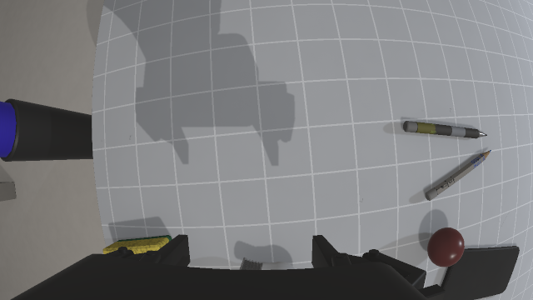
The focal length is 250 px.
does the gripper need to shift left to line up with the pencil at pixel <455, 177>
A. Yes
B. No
B
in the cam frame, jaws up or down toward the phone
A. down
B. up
A
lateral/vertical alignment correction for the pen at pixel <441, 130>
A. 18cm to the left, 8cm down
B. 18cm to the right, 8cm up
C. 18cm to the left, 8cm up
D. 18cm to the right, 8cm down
B
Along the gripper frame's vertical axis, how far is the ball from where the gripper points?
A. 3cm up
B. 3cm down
B
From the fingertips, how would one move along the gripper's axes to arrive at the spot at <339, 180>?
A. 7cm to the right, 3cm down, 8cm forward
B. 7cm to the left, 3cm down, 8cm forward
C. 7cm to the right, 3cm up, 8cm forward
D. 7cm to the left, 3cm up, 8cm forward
C
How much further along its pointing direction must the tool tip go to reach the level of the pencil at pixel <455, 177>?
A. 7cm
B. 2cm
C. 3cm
A
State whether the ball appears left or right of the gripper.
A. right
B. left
A
